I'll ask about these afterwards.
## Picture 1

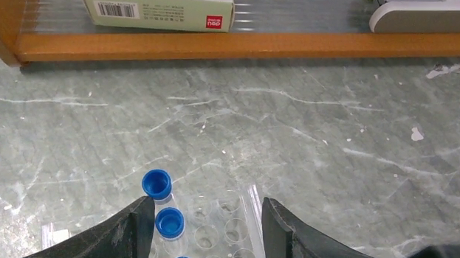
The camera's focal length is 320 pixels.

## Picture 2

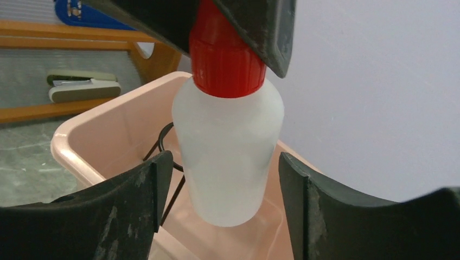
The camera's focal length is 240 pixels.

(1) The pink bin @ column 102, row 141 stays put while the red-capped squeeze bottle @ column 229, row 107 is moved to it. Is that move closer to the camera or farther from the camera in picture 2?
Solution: Farther.
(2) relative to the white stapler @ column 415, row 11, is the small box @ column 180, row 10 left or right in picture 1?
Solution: Left.
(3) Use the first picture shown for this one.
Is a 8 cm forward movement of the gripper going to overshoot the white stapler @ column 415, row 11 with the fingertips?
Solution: Nope.
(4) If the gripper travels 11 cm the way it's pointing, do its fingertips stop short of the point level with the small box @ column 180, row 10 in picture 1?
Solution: Yep.
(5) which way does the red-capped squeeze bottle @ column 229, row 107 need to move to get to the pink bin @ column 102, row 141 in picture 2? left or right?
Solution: Left.
